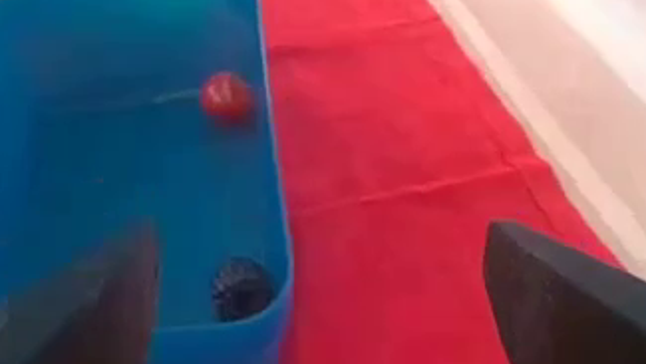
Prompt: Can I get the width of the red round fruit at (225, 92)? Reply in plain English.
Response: I'd put it at 2.4 cm.

